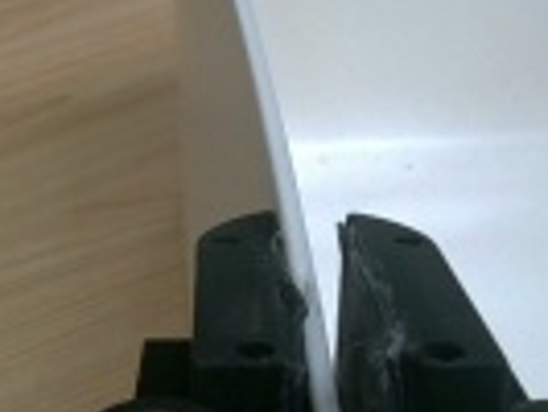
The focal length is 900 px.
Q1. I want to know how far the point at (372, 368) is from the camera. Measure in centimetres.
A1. 8.1 cm

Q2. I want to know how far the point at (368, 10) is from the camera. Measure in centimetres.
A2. 29.2 cm

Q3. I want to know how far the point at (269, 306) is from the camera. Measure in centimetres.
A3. 8.7 cm

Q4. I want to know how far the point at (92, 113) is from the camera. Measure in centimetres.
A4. 33.7 cm

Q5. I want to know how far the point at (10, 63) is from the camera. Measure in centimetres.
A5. 35.7 cm

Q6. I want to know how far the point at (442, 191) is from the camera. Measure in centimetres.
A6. 30.0 cm

